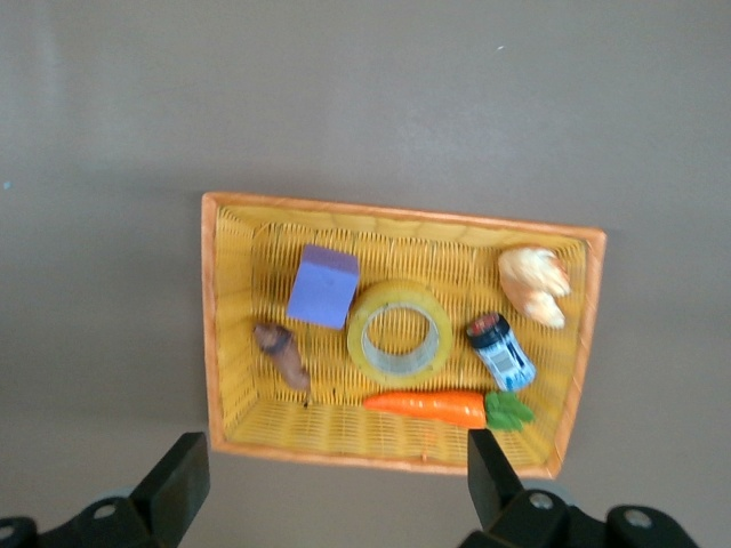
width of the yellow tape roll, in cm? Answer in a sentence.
It's about 10.9 cm across.
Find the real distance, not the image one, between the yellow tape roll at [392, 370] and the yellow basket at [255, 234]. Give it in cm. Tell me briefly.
Estimated: 21.1 cm.
